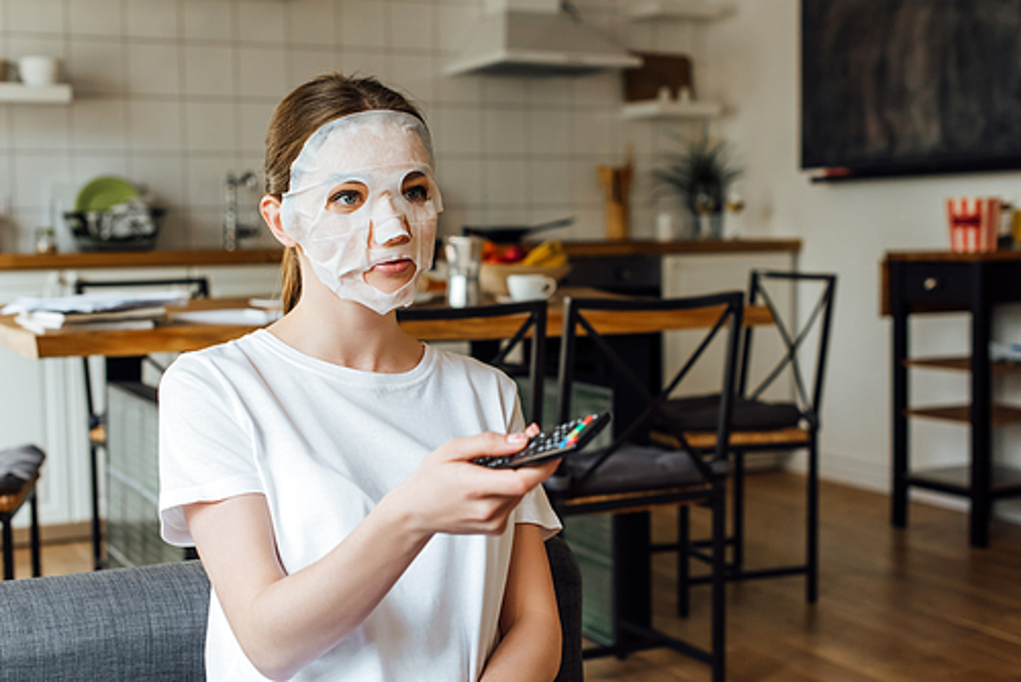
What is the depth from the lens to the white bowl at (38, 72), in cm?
376.0
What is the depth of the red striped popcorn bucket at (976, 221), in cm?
340.2
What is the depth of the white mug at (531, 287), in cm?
254.3
